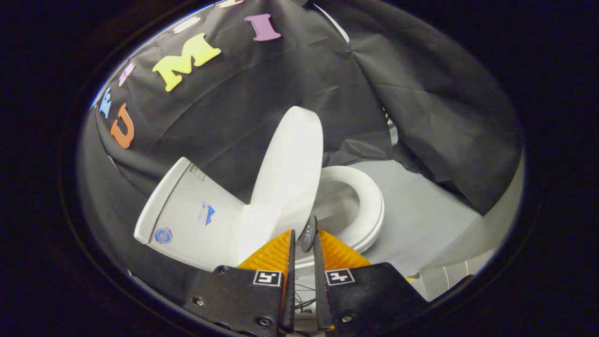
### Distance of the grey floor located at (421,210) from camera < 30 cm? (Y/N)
N

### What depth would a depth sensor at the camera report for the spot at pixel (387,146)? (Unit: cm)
about 87.1 cm

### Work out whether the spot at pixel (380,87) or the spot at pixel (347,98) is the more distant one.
the spot at pixel (347,98)

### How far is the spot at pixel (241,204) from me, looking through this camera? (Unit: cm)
about 59.4 cm

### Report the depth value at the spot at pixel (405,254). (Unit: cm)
about 39.1 cm

